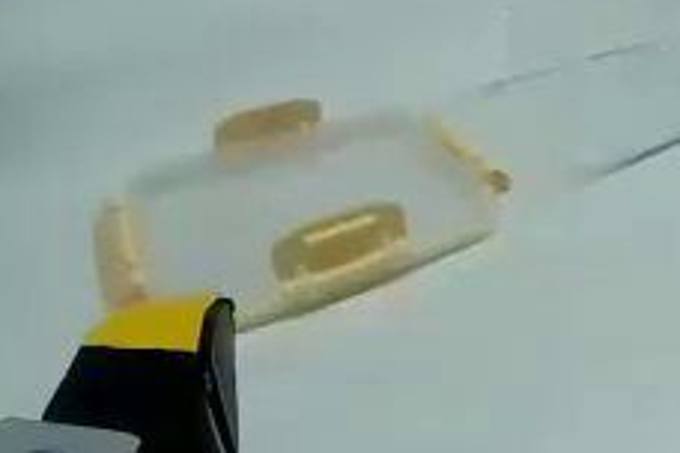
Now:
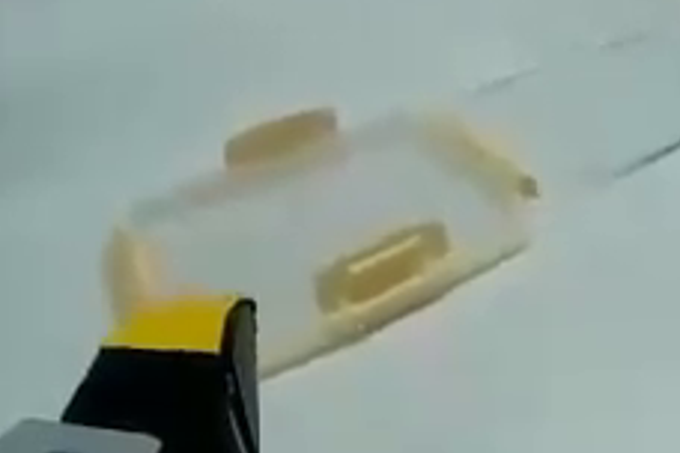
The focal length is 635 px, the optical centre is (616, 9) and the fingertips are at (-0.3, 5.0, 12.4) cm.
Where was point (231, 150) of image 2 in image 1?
[218, 133]
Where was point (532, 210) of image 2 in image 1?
[502, 203]
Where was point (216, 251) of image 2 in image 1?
[197, 229]
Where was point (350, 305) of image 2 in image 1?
[309, 273]
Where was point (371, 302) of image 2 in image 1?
[332, 272]
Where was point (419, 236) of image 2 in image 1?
[375, 216]
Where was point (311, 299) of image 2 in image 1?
[269, 267]
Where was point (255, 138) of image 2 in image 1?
[240, 123]
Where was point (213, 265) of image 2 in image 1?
[192, 244]
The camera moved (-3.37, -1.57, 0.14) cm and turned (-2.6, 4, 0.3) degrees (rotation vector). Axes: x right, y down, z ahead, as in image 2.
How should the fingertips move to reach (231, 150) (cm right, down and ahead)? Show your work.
In image 1: (218, 133)
Lens distortion: too large to triangulate
Depth ≈ 24.6 cm
Right of the camera ≈ -17.6 cm
Down from the camera ≈ 6.5 cm
From the fingertips = (right, down, depth) - fingertips = (-17.6, 6.5, 24.6) - (-0.3, 5.0, 12.4) = (-17.3, 1.5, 12.2) cm
Would closing now pinch that exact spot? no
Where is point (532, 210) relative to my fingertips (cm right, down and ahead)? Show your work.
In image 1: (502, 203)
Lens distortion: small
With the camera's turn undone = (502, 203) rotated by (2.6, -4, -0.3) degrees = (458, 175)
Parallax in x = 458 - 532 = -74 px
Pixels from centre = 458 - 616 = -158 px
Depth = (focal length × move right - pixels from centre × move ahead) / parallax = (635 × (-3.37) - (-158) × 0.14) / (-74) = (-2139.95 - (-22.12)) / (-74) = -2117.83 / (-74) = 28.6 cm
Right of the camera ≈ -4.0 cm
Down from the camera ≈ 9.4 cm
From the fingertips = (right, down, depth) - fingertips = (-4.0, 9.4, 28.6) - (-0.3, 5.0, 12.4) = (-3.7, 4.4, 16.2) cm
Would closing now pinch that exact spot? no
